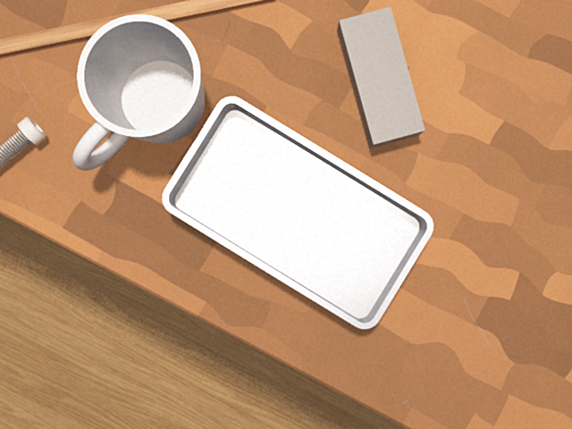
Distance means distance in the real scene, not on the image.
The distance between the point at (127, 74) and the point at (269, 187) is 0.12 m.
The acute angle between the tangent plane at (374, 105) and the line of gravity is 90°.
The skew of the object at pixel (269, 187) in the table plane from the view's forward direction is 56°.
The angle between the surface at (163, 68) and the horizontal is 0°.
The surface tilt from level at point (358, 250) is 0°.
